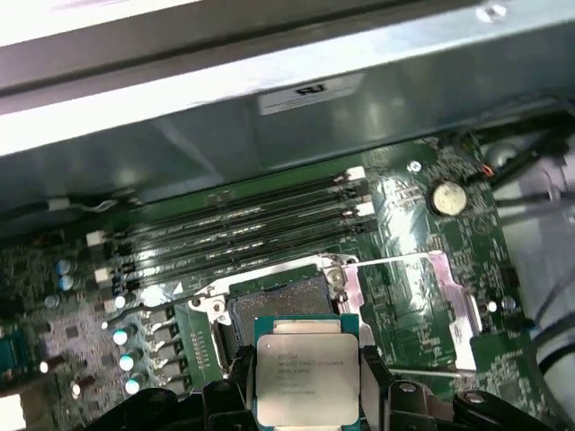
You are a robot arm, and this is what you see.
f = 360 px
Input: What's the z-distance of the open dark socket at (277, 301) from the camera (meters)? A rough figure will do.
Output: Around 0.21 m
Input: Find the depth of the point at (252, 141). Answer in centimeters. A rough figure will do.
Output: Around 14 cm
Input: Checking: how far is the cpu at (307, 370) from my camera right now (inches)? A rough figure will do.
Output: Around 6 in
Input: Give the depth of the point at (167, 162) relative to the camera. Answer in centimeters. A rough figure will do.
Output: Around 14 cm
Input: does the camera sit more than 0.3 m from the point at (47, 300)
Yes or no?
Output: No
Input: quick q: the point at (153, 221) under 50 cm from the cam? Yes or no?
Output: Yes
